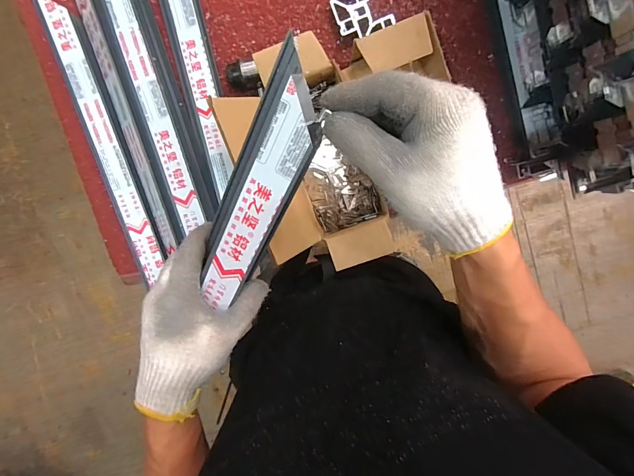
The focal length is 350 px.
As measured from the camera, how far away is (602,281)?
3.621ft

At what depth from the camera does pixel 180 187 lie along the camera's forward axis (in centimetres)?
46.8

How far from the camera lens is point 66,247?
1.399m

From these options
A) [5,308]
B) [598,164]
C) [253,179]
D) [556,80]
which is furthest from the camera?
[5,308]

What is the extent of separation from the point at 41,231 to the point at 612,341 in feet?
6.819

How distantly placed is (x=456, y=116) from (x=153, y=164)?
40.0 centimetres

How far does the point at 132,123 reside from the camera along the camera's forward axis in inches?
18.73

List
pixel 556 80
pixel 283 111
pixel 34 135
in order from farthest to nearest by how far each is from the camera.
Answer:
pixel 34 135 → pixel 556 80 → pixel 283 111

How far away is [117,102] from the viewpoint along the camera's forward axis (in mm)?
481

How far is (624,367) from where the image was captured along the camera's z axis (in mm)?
1094

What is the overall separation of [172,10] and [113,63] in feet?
0.343

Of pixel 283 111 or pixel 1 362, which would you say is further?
pixel 1 362

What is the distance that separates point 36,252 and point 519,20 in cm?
174.7

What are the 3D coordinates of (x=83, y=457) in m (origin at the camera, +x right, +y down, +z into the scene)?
(-0.981, 0.920, 1.471)

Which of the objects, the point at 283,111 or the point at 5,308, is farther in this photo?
the point at 5,308

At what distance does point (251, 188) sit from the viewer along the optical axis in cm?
27.9

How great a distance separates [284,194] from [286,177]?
1.4 cm

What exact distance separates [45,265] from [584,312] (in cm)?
200.3

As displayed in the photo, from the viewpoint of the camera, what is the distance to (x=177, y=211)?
0.474 m

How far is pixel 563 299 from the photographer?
1.153m

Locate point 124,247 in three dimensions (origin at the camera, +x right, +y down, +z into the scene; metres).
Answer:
(-0.297, 0.015, 0.541)

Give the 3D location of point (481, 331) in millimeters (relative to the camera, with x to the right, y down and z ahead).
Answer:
(153, 88, 327)

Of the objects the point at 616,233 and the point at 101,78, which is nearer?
the point at 101,78
